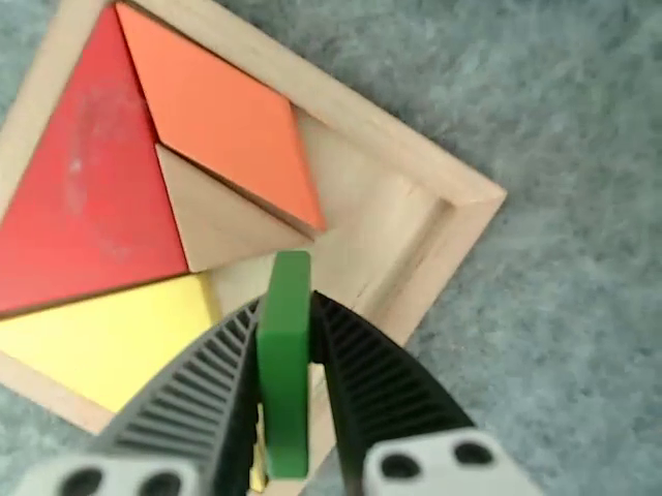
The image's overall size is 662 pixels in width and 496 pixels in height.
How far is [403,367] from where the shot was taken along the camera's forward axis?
92 mm

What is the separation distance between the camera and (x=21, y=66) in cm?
13.0

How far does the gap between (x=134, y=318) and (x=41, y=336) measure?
2.8 cm

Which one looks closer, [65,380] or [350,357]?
[350,357]

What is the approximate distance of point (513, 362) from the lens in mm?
128

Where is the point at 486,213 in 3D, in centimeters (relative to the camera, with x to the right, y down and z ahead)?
(4.0, -0.7, 11.4)

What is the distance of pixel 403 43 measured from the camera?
0.385ft

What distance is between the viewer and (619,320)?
0.12 metres

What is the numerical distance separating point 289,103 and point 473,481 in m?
0.09

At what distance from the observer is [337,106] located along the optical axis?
113 millimetres

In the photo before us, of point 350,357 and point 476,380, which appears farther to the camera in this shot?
point 476,380

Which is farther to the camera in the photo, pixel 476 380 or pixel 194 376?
pixel 476 380

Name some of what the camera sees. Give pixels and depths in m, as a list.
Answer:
- red triangle (83, 196): 0.124 m
- square wooden tray (434, 206): 0.119 m

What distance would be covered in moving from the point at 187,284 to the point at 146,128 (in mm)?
41

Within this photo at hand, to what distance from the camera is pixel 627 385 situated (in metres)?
0.13

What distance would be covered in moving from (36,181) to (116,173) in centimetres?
2.2

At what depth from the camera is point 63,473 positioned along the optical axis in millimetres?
69

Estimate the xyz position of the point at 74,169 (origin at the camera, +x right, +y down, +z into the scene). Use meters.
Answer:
(-0.064, -0.019, 0.122)
